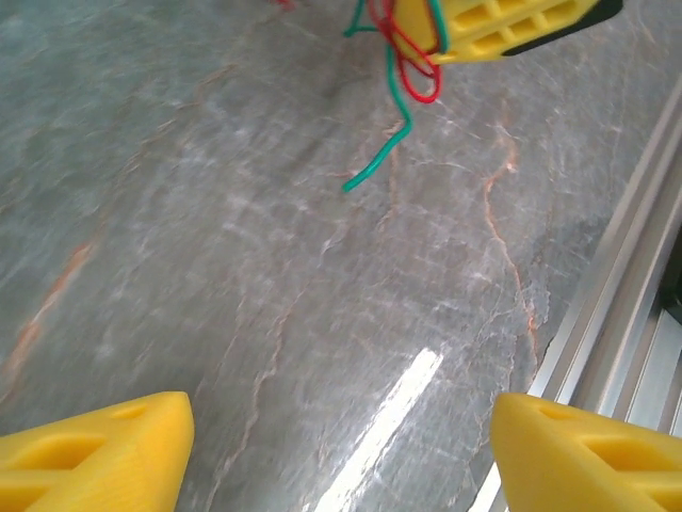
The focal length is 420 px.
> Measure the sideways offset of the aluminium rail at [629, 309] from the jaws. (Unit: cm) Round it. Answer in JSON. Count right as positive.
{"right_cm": 17}
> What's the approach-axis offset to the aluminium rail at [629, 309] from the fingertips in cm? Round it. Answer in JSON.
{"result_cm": 15}
